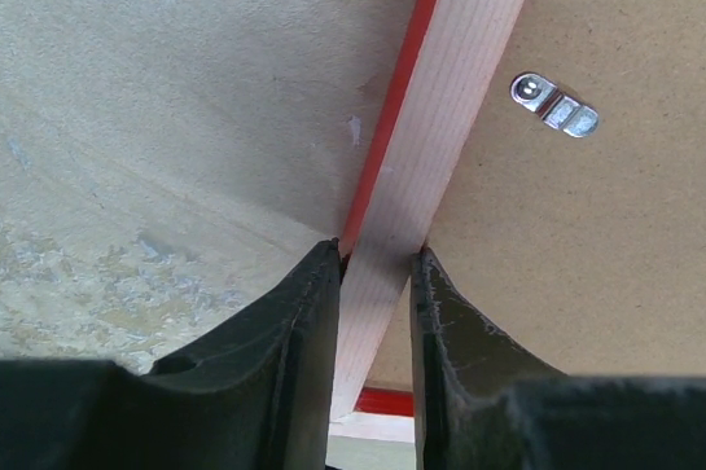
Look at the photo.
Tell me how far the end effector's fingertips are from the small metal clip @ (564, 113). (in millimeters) 61 mm
